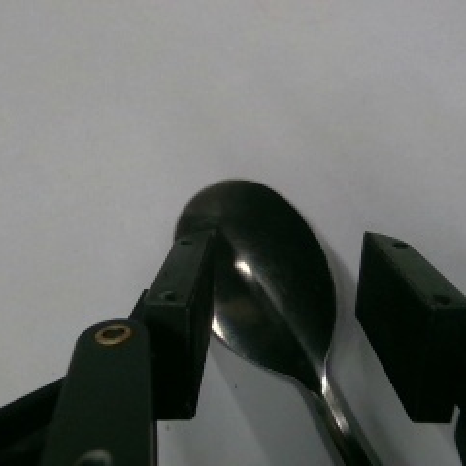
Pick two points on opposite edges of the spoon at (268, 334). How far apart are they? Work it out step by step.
Actual size ≈ 2.3 cm
Edge pixels: (233, 349), (334, 309)
Size in the image = √((334 − 233)² + (349 − 309)²) = 109 px
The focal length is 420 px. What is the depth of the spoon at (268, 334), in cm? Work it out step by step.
Distance from the camera = focal length × actual size ÷ size in the image = 420 × 2.3 ÷ 109 = 8.9 cm
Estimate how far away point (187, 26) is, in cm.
15.1
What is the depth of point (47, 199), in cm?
12.6
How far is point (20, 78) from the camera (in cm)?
14.8
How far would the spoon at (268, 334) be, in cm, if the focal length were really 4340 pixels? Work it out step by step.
Distance from the camera = focal length × actual size ÷ size in the image = 4340 × 2.3 ÷ 109 = 91.6 cm
